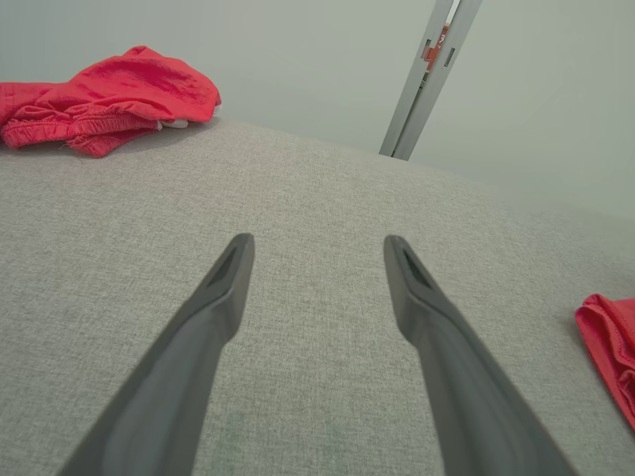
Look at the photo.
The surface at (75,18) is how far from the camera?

59.8 cm.

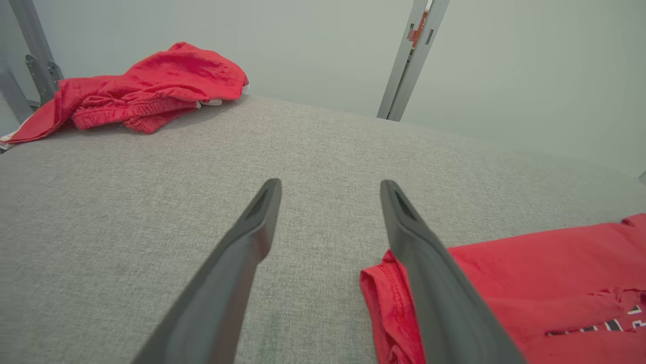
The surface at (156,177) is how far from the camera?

22.7 cm.

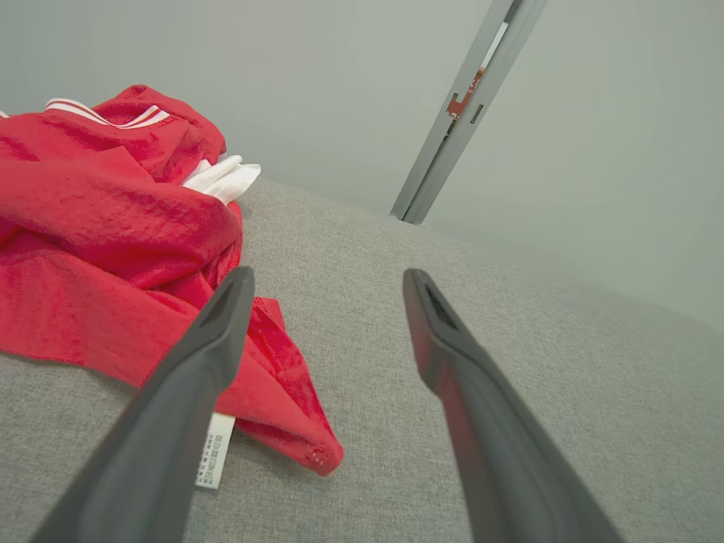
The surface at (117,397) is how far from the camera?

17.8 cm.

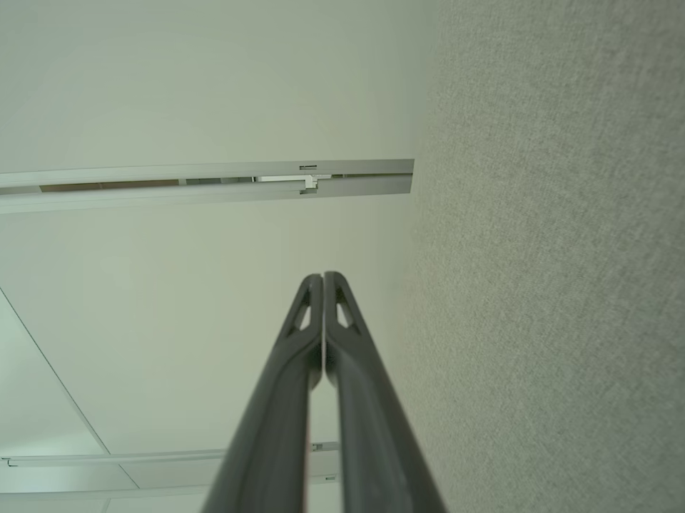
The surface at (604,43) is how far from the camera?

16.0 cm.

